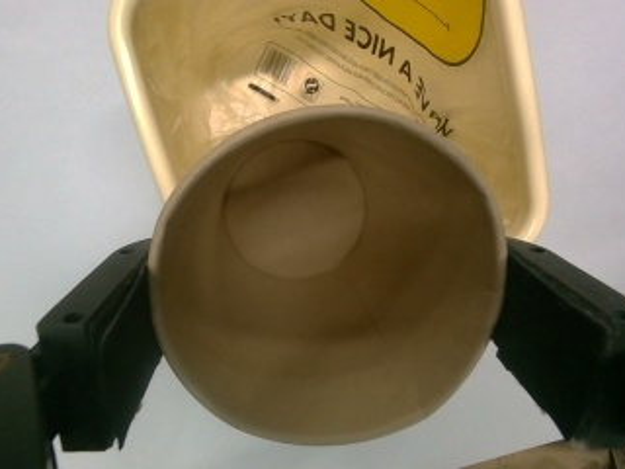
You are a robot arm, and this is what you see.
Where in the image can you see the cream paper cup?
(321, 294)
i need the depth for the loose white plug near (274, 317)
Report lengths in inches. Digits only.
No loose white plug in this image.
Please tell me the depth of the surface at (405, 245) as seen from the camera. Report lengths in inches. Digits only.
5.0
